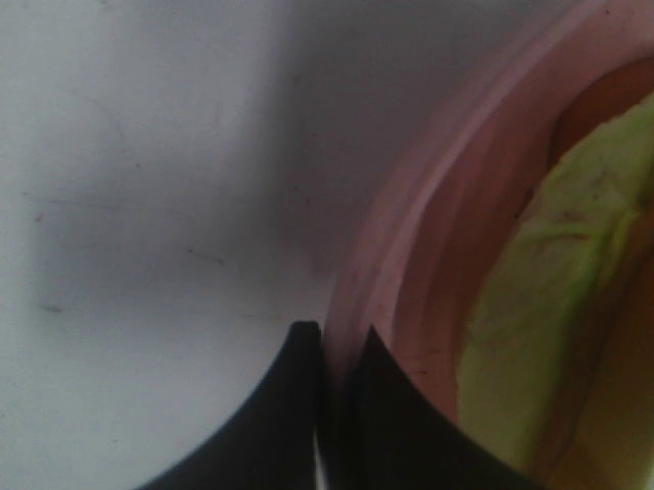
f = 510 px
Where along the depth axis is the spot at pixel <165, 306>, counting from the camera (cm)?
I'd estimate 14.4 centimetres.

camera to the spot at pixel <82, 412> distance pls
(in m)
About 0.148 metres from the camera.

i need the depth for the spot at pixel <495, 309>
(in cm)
11.8 centimetres or so.

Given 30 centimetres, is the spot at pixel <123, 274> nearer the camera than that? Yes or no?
yes

